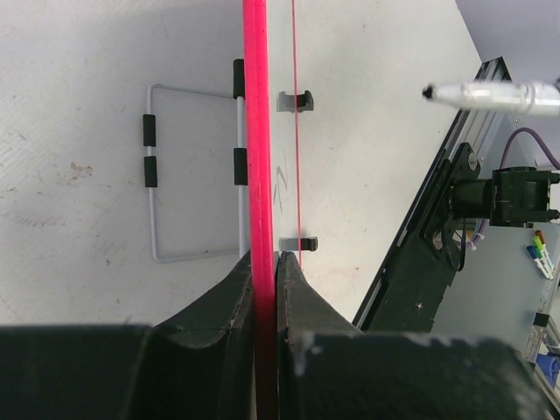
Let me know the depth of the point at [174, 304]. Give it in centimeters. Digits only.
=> 33.8
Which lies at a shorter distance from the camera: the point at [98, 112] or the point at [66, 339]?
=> point at [66, 339]
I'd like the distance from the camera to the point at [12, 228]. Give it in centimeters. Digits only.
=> 26.6
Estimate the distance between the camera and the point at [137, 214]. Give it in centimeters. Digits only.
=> 31.8
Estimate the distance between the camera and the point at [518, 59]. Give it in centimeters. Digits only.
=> 68.8
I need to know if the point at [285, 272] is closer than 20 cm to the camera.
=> Yes
